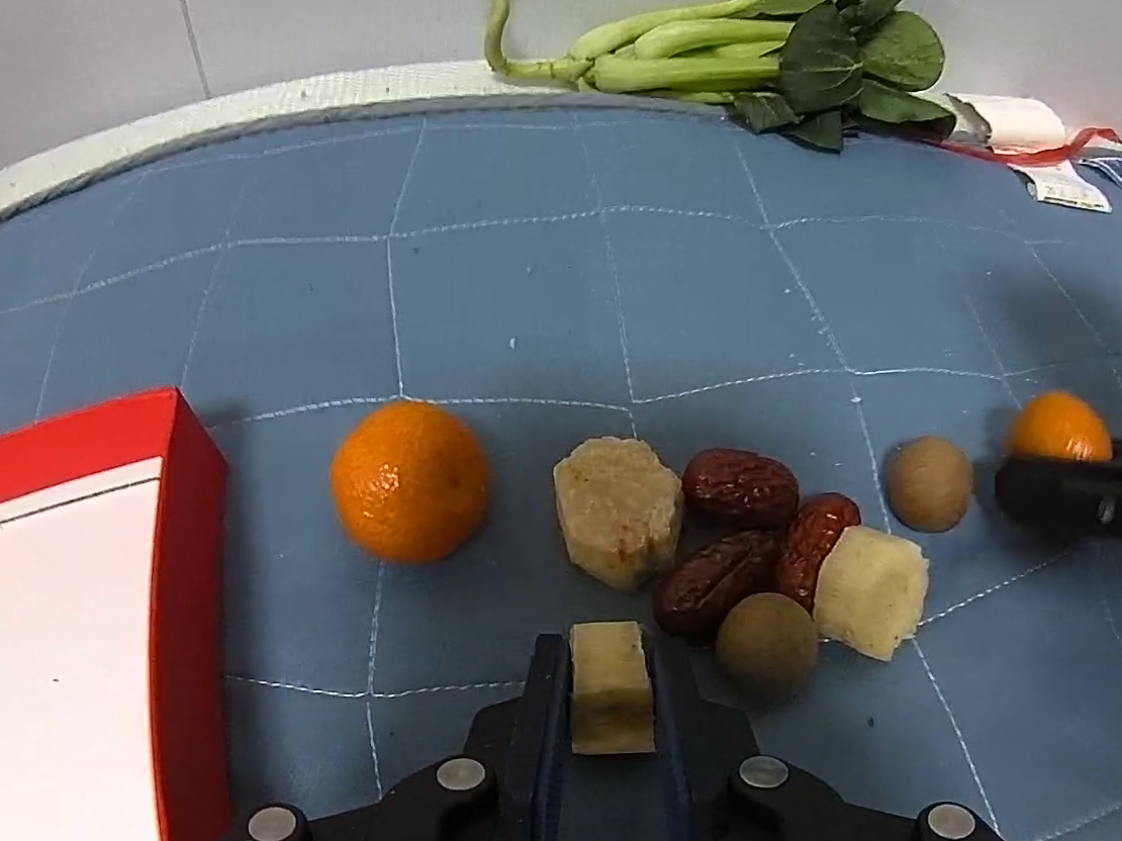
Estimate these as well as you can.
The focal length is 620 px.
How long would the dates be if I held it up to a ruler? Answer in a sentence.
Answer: The estimate for the length of the dates is 3.4cm.
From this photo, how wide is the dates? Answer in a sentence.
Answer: From the image, the width of the dates is estimated at 1.5cm.
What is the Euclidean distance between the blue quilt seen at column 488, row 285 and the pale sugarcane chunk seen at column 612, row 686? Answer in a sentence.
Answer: Taking depth into account, the blue quilt and the pale sugarcane chunk are 12.2cm apart.
